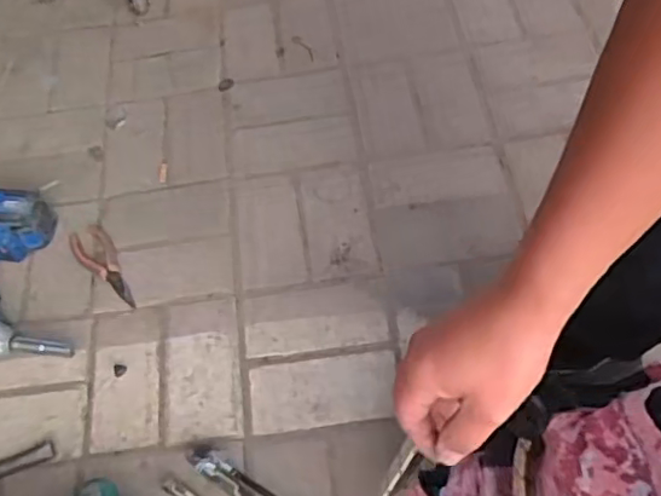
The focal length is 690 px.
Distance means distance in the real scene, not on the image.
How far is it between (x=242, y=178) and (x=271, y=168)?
4.5cm

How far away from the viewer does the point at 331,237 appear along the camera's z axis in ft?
3.121

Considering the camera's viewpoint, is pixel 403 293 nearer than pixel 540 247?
No

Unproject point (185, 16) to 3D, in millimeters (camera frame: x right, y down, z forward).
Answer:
(-245, -391, 1149)

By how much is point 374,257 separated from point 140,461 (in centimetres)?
39.2

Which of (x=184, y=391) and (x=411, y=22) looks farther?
(x=411, y=22)

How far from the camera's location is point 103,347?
34.55 inches

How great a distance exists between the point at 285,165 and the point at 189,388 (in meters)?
0.363

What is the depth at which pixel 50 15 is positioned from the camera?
120.7cm

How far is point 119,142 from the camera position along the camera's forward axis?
1.055 metres

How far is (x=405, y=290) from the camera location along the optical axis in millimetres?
892

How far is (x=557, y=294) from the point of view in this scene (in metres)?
0.387

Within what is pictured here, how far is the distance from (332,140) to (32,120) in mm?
496

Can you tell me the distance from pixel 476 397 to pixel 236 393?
483 millimetres

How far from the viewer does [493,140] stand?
40.08 inches

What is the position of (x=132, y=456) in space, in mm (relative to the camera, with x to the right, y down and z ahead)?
(-236, 249, 808)

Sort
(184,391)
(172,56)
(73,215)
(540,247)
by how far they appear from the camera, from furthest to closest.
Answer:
(172,56) → (73,215) → (184,391) → (540,247)

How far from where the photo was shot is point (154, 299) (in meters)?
0.910

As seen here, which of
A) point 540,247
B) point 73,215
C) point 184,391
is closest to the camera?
point 540,247

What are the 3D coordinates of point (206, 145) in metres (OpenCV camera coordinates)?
(-0.192, -0.157, 1.051)

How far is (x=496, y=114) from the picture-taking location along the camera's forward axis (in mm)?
1041

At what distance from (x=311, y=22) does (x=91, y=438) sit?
74.6 cm

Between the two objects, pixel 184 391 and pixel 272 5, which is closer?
pixel 184 391
